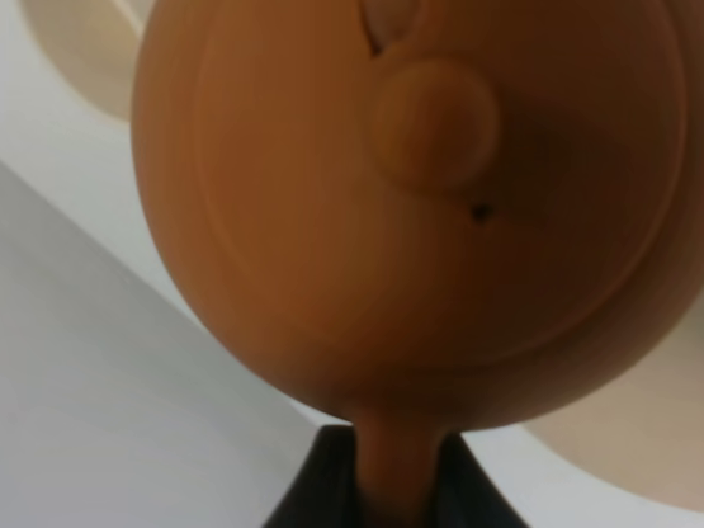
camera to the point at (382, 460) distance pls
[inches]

3.7

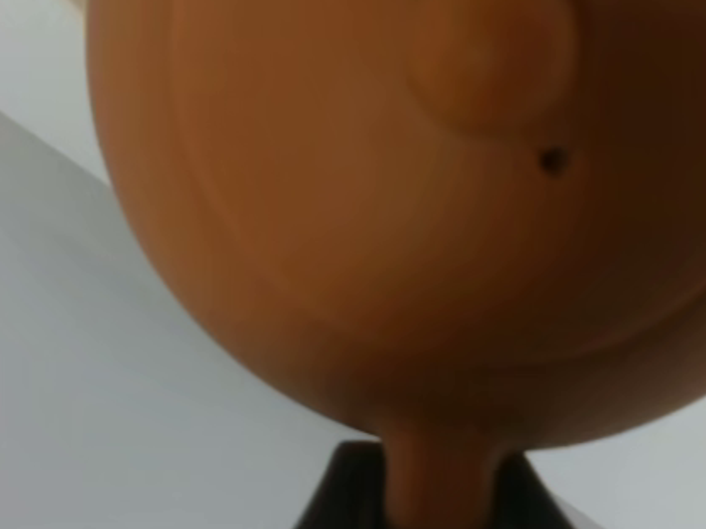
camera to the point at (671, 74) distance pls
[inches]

3.3

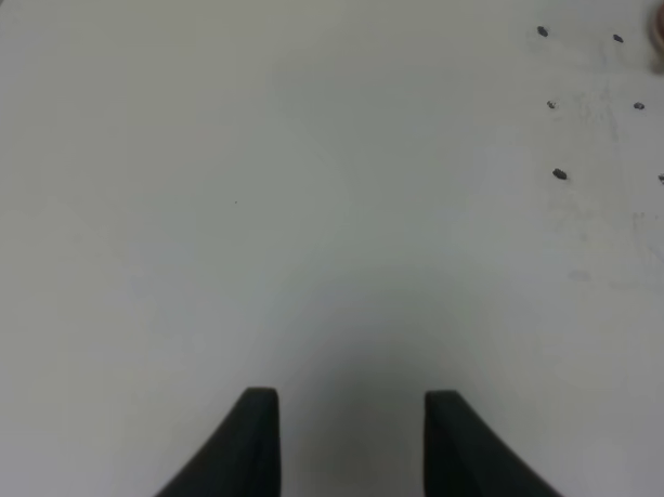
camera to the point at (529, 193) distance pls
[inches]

17.8

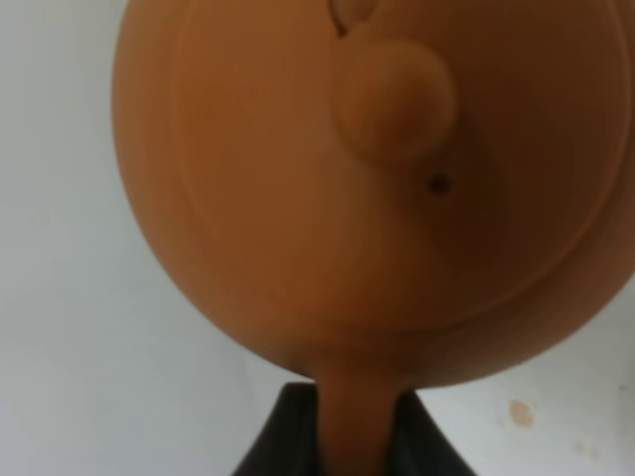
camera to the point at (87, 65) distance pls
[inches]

11.0

